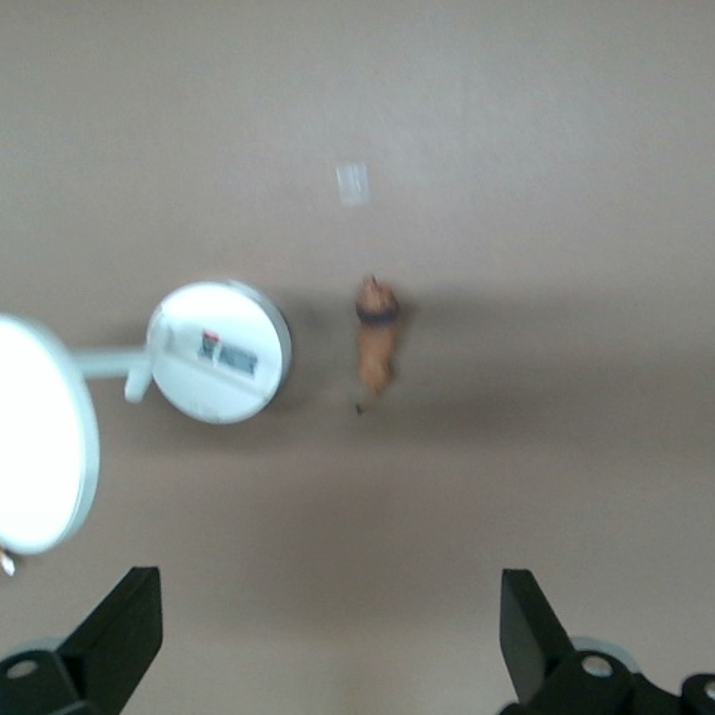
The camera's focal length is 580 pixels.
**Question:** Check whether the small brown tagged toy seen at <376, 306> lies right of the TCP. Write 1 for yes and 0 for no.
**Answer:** 1

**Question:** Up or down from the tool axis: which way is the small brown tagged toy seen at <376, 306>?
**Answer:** up

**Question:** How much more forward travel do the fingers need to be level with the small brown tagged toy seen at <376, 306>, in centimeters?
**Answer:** 26.4

